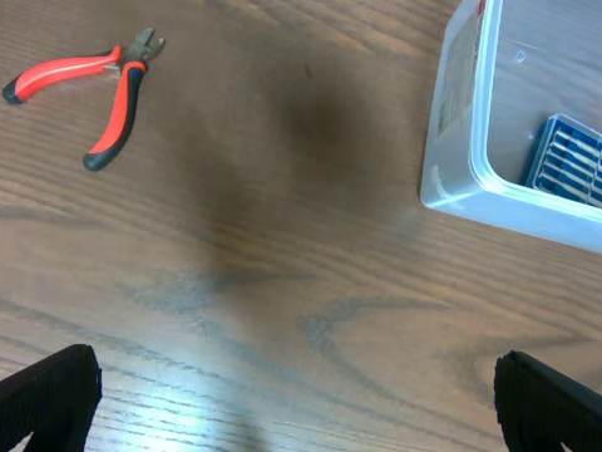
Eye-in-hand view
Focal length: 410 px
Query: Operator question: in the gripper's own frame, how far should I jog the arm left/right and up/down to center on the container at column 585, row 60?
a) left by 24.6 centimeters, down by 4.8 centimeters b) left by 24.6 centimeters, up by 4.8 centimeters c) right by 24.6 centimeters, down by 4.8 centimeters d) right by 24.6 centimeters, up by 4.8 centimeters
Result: d
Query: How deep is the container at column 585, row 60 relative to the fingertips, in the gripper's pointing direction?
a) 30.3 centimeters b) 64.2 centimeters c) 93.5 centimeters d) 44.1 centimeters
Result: a
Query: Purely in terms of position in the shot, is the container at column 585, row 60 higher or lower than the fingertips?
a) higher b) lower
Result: a
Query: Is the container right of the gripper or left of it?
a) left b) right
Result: b
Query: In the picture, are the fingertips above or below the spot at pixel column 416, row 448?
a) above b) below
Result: a
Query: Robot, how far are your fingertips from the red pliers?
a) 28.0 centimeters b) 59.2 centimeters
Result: a
